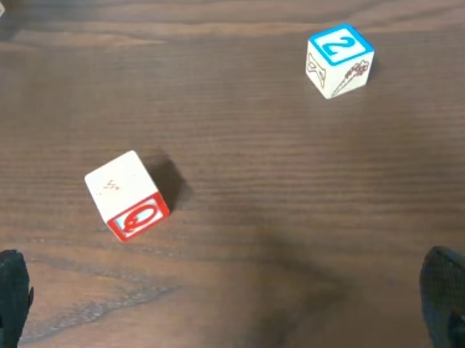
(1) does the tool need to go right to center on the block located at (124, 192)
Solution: no
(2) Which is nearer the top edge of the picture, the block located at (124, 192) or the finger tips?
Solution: the block located at (124, 192)
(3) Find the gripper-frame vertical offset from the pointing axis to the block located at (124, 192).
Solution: down 1.6 inches
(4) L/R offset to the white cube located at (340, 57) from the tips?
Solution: right 2.8 inches
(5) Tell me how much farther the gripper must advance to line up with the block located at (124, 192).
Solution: 4.0 inches
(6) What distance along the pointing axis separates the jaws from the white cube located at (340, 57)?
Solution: 6.4 inches
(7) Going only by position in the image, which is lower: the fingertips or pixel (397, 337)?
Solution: pixel (397, 337)
